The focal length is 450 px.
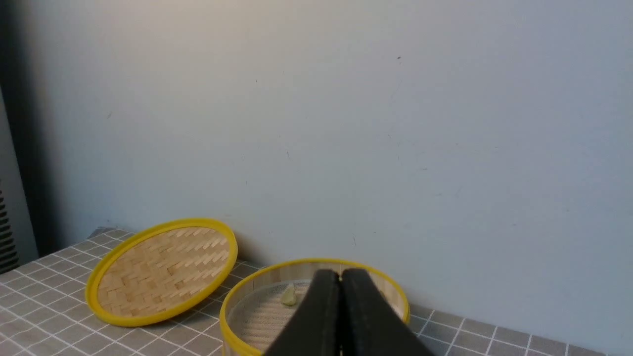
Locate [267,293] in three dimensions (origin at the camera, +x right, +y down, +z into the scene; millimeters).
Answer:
(-94, 172, 720)

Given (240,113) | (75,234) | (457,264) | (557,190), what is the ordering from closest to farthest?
(557,190) → (457,264) → (240,113) → (75,234)

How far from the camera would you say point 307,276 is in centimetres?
75.0

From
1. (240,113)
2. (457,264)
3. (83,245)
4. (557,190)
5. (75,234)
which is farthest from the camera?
(75,234)

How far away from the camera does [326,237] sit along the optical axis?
2.578ft

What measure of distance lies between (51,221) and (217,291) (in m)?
0.716

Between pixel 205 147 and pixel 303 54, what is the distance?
11.33 inches

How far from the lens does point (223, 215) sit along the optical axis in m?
0.897

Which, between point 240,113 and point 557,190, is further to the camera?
point 240,113

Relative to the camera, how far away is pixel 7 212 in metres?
1.048

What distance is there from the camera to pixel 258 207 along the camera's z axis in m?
0.843

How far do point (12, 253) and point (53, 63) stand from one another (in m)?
0.459

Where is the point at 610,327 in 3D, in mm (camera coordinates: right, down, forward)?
(378, 188, 598)

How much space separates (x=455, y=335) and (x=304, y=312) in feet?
2.076

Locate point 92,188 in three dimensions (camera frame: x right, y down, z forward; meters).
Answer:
(-0.565, 0.006, 1.091)

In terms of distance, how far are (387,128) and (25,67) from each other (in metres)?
0.930

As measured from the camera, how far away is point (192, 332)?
2.245 ft

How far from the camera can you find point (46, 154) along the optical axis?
114.1cm

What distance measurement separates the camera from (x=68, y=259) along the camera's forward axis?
930 millimetres

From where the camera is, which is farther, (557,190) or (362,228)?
(362,228)

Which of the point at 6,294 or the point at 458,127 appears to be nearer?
the point at 458,127

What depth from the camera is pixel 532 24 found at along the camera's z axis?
541mm

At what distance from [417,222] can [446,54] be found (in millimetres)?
250
